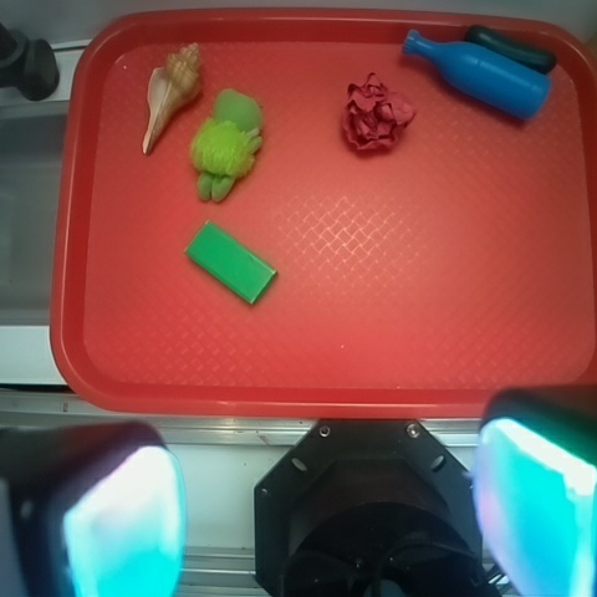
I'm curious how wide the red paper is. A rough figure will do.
47 mm
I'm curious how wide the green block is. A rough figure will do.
29 mm
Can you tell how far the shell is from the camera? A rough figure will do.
292 mm
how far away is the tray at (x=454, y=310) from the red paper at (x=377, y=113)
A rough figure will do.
152 mm
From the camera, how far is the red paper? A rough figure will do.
290 mm
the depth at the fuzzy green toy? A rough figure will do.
283 mm
